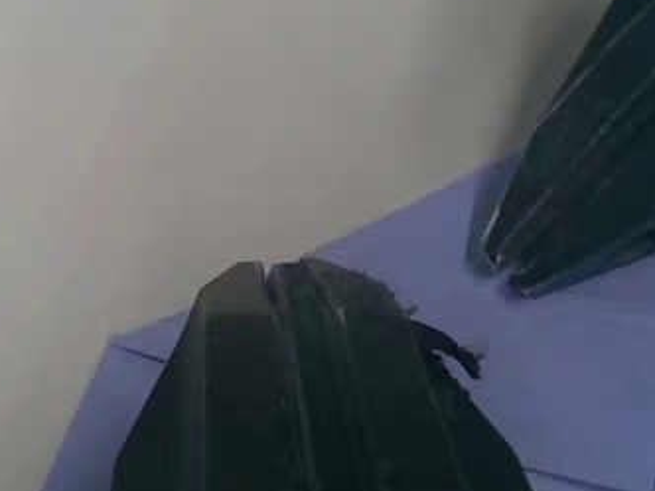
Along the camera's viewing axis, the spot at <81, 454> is 82 mm out.
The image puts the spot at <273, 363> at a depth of 66 mm.
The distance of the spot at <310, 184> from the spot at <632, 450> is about 52 mm.
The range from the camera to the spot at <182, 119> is 117 mm.
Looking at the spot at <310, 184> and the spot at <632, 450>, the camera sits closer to the spot at <632, 450>.
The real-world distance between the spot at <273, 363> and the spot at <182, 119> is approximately 61 mm.
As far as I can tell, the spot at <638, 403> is 93 mm from the camera.
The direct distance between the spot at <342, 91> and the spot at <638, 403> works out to 60 mm.
